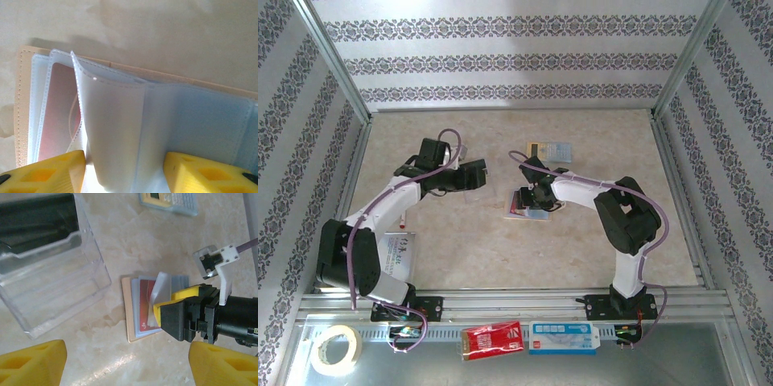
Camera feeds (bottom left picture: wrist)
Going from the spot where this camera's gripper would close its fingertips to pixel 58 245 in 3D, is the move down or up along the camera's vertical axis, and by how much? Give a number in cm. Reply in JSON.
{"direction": "up", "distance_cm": 8.0}

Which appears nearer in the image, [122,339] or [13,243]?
[13,243]

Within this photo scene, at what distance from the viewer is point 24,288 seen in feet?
0.594

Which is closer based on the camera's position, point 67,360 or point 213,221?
point 67,360

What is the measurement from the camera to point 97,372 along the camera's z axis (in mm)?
222

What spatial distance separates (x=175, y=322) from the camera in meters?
0.221

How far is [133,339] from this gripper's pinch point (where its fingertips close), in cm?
17.2

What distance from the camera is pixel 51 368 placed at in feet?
0.252

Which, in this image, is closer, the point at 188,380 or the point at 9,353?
the point at 9,353

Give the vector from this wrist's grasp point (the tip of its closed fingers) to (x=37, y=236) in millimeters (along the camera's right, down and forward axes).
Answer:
(-82, -84, 51)

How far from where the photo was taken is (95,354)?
22.2 cm

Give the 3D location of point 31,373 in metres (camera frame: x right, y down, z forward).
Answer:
(-0.037, 0.033, 0.062)

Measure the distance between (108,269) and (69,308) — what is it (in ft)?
0.269

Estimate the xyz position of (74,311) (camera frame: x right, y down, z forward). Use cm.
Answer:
(-6.9, 2.8, 21.1)

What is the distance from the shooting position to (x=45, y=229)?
14.7 centimetres

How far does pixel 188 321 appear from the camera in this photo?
0.213 metres

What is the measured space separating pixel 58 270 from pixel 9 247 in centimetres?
7.0

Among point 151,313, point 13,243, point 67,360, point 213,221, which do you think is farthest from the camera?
point 213,221

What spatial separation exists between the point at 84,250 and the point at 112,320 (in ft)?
0.361

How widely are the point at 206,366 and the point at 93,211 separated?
0.787 ft

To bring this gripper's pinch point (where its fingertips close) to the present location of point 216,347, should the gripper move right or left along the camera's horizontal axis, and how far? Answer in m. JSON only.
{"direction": "right", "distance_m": 0.045}

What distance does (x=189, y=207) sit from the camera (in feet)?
1.119

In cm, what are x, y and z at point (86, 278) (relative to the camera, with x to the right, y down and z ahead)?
(-5.6, -1.7, 22.2)

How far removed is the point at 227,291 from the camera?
0.196 m

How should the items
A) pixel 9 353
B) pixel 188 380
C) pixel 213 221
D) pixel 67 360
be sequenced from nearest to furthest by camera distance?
pixel 9 353
pixel 67 360
pixel 188 380
pixel 213 221

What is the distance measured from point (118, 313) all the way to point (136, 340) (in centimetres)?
5.6

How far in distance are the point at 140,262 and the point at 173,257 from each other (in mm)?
91
